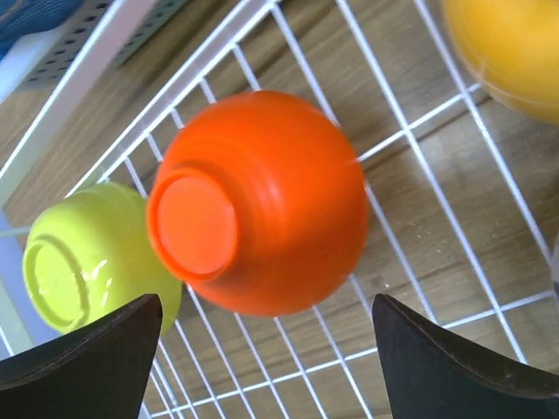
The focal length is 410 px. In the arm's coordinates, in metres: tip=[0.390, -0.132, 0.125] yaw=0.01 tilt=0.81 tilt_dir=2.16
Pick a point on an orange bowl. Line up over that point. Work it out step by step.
Orange bowl: at (258, 205)
Going straight down, the gripper lands at: (302, 282)
Error right in the picture ≈ -0.010 m
Error up in the picture ≈ 0.034 m
Picture right, in the arm's axes = (cos(yaw), sin(yaw)) = (cos(0.01), sin(0.01)) = (1.000, 0.010)
Picture up, in the arm's axes = (-sin(yaw), cos(yaw)) = (-0.010, 1.000)
Move = error right × picture right + error up × picture up = -0.010 × (1.000, 0.010) + 0.034 × (-0.010, 1.000) = (-0.010, 0.034) m
New position = tip + move = (0.390, -0.132) + (-0.010, 0.034) = (0.380, -0.098) m
Length of the move = √((-0.010)² + 0.034²) = 0.035 m
Lined up before moving (within 0.02 m)? 0.035 ≥ 0.02, so no
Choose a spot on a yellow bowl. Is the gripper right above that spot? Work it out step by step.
Yellow bowl: at (91, 262)
Going straight down, the gripper lands at: (302, 282)
Error right in the picture ≈ -0.126 m
Error up in the picture ≈ -0.004 m
Picture right, in the arm's axes = (cos(yaw), sin(yaw)) = (cos(0.01), sin(0.01)) = (1.000, 0.010)
Picture up, in the arm's axes = (-sin(yaw), cos(yaw)) = (-0.010, 1.000)
Move = error right × picture right + error up × picture up = -0.126 × (1.000, 0.010) + (-0.004) × (-0.010, 1.000) = (-0.126, -0.005) m
New position = tip + move = (0.390, -0.132) + (-0.126, -0.005) = (0.264, -0.137) m
Length of the move = √((-0.126)² + (-0.005)²) = 0.126 m
Lined up (within 0.02 m)? 0.126 ≥ 0.02, so no
